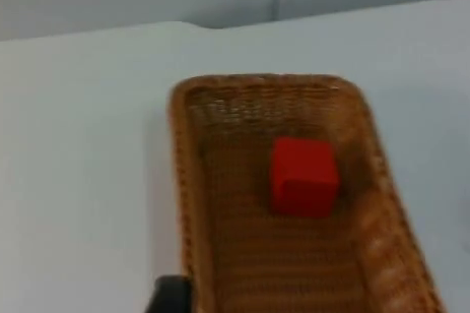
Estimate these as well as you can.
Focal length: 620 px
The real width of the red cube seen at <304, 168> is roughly 57 millimetres.
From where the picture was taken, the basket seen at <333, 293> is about 522 millimetres away.
